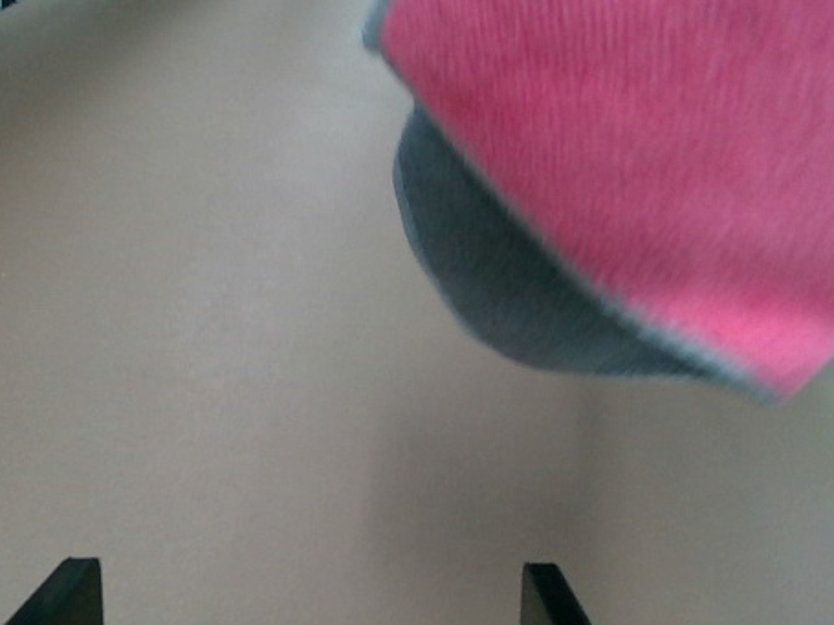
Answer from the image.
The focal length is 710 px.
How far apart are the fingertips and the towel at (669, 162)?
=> 0.118 meters.
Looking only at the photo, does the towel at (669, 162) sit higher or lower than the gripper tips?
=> Higher.
